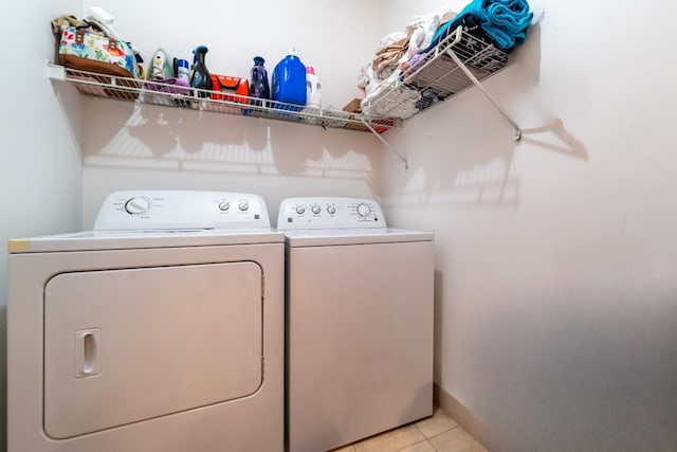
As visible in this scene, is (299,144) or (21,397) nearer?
(21,397)

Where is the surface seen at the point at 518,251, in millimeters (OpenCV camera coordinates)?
(704, 99, 996)

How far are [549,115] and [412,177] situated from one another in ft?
2.61

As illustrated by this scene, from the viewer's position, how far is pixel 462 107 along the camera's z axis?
1257 mm

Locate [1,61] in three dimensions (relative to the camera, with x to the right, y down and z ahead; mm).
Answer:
(-1100, -535, 833)

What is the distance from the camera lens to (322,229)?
4.96ft

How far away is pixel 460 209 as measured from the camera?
1.26 metres

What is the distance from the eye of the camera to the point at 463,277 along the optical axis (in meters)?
1.24

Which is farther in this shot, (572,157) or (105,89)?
(105,89)

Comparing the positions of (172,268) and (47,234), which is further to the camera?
(47,234)

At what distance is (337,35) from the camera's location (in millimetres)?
1825

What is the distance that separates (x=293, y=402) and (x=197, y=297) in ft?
1.89

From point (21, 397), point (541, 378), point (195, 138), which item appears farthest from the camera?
point (195, 138)

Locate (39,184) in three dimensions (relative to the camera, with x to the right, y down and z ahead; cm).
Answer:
(-118, -16, 101)

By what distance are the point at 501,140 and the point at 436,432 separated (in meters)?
1.36

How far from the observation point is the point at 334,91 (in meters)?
1.83

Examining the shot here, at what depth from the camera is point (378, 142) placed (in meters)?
1.98

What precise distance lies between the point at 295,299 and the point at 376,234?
463 millimetres

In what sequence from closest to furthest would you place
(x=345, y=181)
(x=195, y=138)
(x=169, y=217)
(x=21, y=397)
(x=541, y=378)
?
(x=21, y=397), (x=541, y=378), (x=169, y=217), (x=195, y=138), (x=345, y=181)

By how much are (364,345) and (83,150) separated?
1750mm

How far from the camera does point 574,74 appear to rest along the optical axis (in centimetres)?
82

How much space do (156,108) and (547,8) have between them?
1.87 metres

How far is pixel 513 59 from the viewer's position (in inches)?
39.8
